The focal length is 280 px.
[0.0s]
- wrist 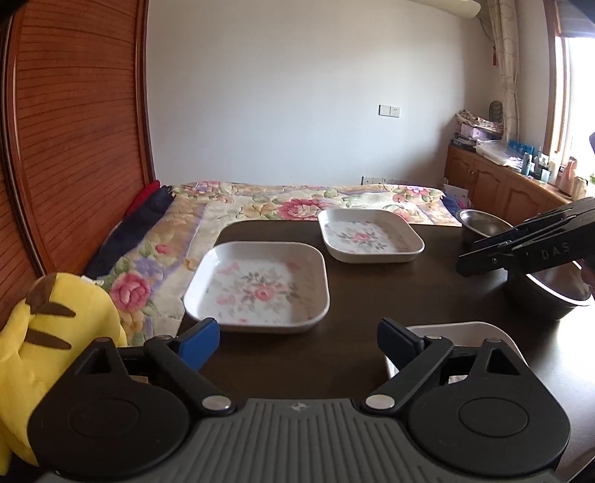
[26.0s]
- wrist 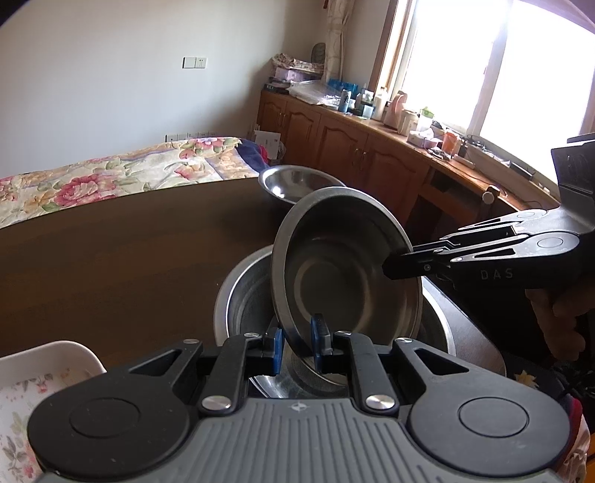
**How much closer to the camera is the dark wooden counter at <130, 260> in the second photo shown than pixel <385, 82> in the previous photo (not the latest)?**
150.1 cm

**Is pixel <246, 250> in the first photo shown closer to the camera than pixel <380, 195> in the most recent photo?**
Yep

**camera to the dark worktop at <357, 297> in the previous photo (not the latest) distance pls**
Approximately 30.6 cm

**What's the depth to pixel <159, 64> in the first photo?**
Approximately 153.7 cm

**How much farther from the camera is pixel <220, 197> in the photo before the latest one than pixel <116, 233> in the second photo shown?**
95.3 cm

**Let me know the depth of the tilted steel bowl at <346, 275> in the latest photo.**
Approximately 20.4 cm

